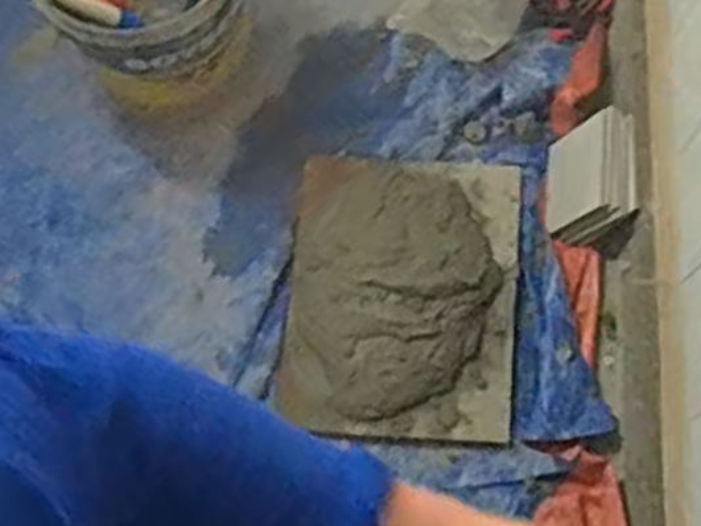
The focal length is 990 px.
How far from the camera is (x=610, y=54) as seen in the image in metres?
1.585

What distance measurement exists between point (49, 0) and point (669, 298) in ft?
2.934

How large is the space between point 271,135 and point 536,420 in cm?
62.5

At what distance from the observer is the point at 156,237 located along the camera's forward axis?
5.165 feet

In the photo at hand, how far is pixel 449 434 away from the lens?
144.2 centimetres

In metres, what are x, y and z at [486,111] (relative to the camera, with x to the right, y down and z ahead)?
(0.216, -0.240, 1.586)

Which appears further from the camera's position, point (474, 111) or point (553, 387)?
point (474, 111)

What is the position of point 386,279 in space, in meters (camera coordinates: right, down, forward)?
(0.053, 0.024, 1.477)

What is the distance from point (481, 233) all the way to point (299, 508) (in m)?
1.063

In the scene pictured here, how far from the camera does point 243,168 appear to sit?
63.43 inches

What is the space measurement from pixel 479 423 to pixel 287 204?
1.471 feet

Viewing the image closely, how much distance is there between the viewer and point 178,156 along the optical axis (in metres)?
1.619

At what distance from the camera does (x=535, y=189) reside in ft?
5.280

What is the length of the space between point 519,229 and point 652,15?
14.85 inches

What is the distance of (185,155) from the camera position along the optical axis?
162.0 cm

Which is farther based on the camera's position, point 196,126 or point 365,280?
point 196,126

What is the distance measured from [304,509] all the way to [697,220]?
29.12 inches

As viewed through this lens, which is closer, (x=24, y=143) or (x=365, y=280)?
(x=365, y=280)

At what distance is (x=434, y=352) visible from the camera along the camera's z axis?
146.0 cm

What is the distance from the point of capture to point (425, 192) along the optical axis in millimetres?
1515

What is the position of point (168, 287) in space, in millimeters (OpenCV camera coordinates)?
(-286, 38, 1552)
